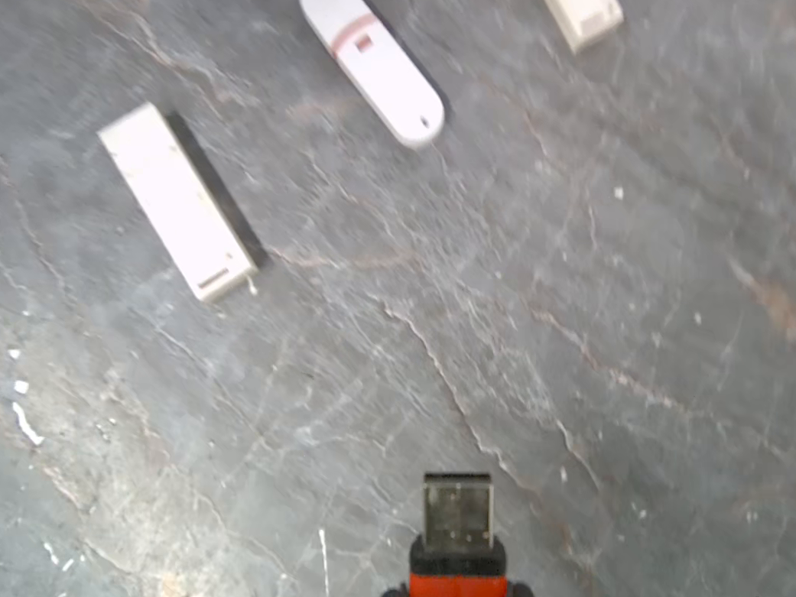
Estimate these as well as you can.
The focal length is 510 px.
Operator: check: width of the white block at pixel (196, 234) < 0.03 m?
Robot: Yes
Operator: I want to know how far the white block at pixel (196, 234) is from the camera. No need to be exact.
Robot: That's 15 cm.
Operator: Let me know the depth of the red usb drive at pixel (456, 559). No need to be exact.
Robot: Around 9 cm.
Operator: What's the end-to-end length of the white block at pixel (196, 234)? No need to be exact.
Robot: About 6 cm, I think.
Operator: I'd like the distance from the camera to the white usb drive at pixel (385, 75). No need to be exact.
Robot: It's about 16 cm away.
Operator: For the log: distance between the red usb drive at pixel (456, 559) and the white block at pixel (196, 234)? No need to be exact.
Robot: Close to 12 cm.
